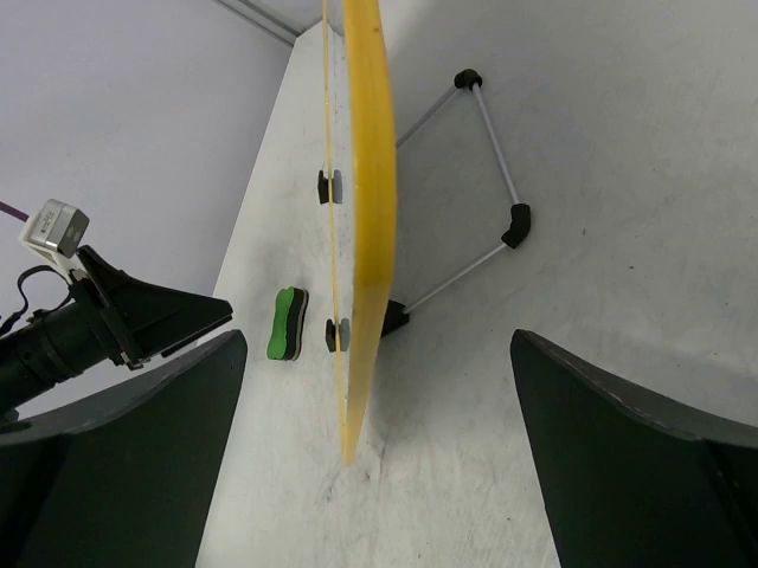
Is an eraser visible? (Y/N) Y
